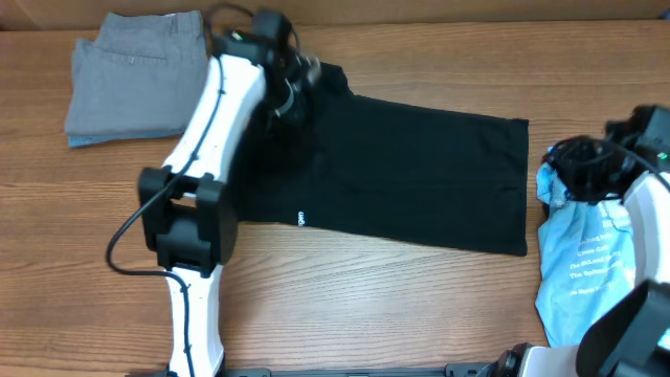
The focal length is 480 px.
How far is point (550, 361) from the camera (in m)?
0.611
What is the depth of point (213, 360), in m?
0.670
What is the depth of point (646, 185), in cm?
54.4
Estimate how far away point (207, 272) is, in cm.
56.4
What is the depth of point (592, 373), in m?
0.459
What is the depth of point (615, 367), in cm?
44.2
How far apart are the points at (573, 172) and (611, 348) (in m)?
0.363
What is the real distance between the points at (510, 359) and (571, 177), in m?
0.293
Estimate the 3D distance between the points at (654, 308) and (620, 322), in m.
0.037
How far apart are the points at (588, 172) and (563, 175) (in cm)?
4.6
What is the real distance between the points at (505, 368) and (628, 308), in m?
0.306
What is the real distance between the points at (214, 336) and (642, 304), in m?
0.517
